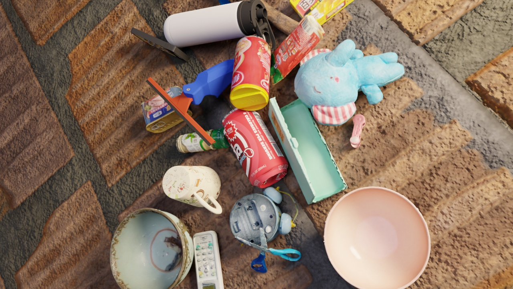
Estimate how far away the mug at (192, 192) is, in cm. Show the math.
Edge pixels: (164, 174), (219, 193)
Actual span ≈ 10.9 cm
Apparent span = √((219 − 164)² + (193 − 174)²) = 58 px
Focal length ≈ 370 px
Depth = focal length × actual span / apparent span = 370 × 10.9 / 58 = 69.5 cm
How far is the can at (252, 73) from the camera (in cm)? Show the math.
Edge pixels: (256, 35), (248, 110)
Actual span ≈ 13.5 cm
Apparent span = √((256 − 248)² + (110 − 35)²) = 75 px
Depth = focal length × actual span / apparent span = 370 × 13.5 / 75 = 66.6 cm
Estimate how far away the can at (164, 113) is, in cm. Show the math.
Edge pixels: (167, 89), (167, 129)
Actual span ≈ 8.5 cm
Apparent span = 129 − 89 = 40 px
Depth = focal length × actual span / apparent span = 370 × 8.5 / 40 = 78.6 cm
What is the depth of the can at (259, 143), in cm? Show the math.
Edge pixels: (232, 110), (274, 183)
Actual span ≈ 15.4 cm
Apparent span = √((274 − 232)² + (183 − 110)²) = 84 px
Depth = focal length × actual span / apparent span = 370 × 15.4 / 84 = 67.8 cm
